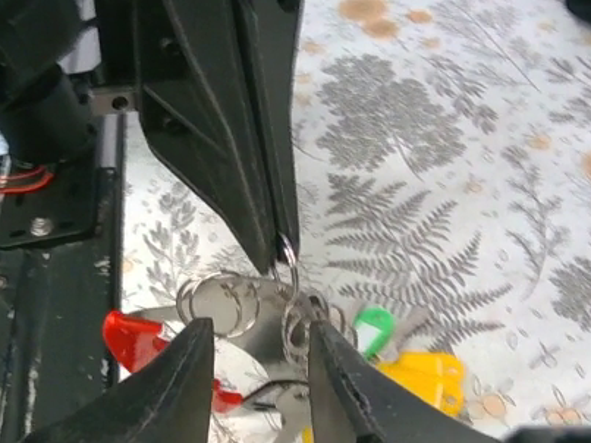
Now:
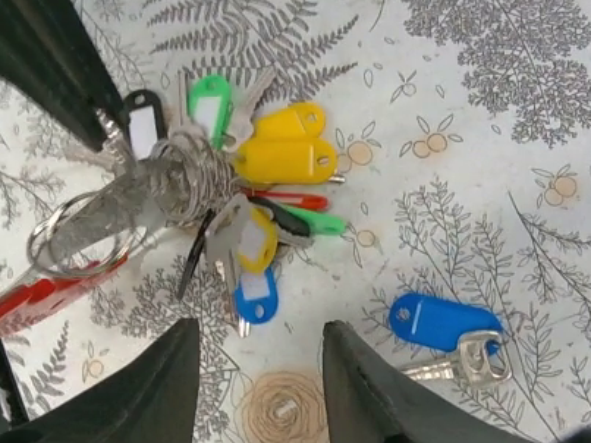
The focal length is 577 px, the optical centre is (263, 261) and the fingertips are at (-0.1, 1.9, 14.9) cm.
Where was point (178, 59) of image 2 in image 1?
[344, 278]
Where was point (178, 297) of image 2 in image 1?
out of view
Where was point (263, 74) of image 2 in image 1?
[416, 311]
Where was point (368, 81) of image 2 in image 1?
[512, 343]
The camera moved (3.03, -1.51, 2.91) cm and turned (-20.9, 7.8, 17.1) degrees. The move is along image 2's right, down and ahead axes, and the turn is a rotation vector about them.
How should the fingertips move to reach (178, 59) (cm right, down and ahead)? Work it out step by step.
Same point in image 1: (344, 278)
Lens distortion: small
Corrected for the turn = (344, 278) rotated by (20.9, -7.8, -17.1) degrees = (237, 49)
Disparity in x = 237 - 178 = 59 px
Pixels from centre = 237 - 263 = -26 px
Depth = (focal length × move right - pixels from centre × move ahead) / disparity = (577 × 3.03 - (-26) × 2.91) / 59 = (1748.31 - (-75.66)) / 59 = 1823.97 / 59 = 30.9 cm
Right of the camera ≈ -4.6 cm
Down from the camera ≈ -11.0 cm
From the fingertips = (right, down, depth) - fingertips = (-4.6, -11.0, 30.9) - (-0.1, 1.9, 14.9) = (-4.5, -12.9, 16.0) cm
Would closing now pinch that exact spot? no
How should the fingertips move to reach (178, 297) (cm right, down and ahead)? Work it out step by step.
Same point in image 1: out of view, so can't triangulate
Depth by eye ≈ 25.6 cm
Right of the camera = (x - centre x) × depth / focal length = (178 - 263) × 25.6 / 577 = -3.8 cm
Down from the camera = (y - centre y) × depth / focal length = (297 - 261) × 25.6 / 577 = 1.6 cm
From the fingertips = (right, down, depth) - fingertips = (-3.8, 1.6, 25.6) - (-0.1, 1.9, 14.9) = (-3.7, -0.3, 10.7) cm
Would closing now pinch that exact spot? no
